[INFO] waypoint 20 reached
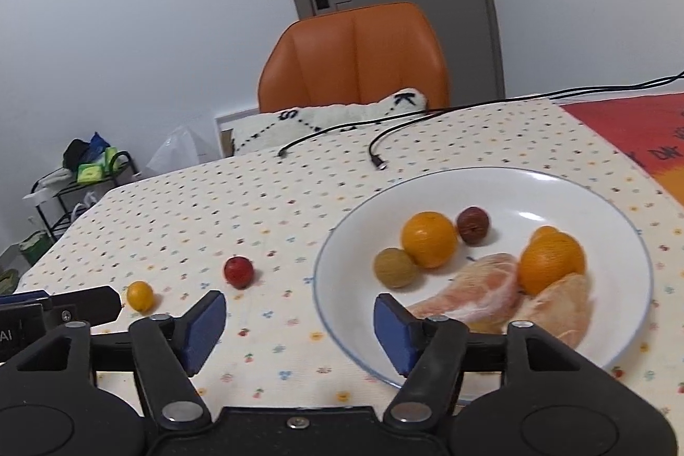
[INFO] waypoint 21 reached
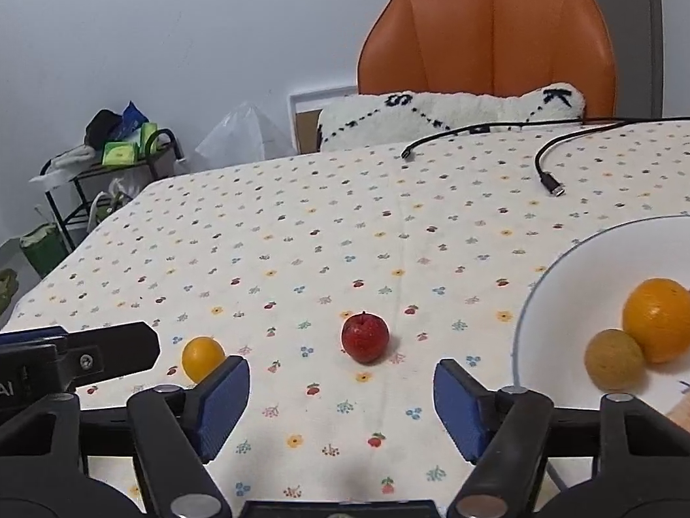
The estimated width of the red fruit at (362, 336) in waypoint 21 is 1.0 inches.
